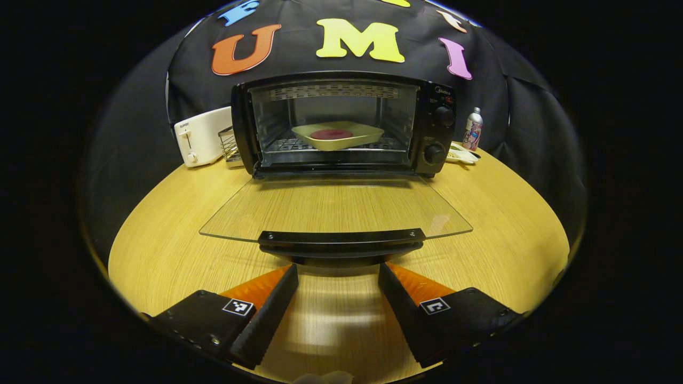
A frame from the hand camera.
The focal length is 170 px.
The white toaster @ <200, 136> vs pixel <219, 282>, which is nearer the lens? pixel <219, 282>
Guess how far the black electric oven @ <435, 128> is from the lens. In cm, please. 20.3cm
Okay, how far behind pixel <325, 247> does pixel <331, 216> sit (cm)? 8.8cm
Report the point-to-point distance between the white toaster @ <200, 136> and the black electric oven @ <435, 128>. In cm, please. 48.4cm
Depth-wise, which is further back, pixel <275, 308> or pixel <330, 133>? pixel <330, 133>
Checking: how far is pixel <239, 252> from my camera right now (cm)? 16.1cm
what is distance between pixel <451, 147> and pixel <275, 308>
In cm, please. 56.2cm
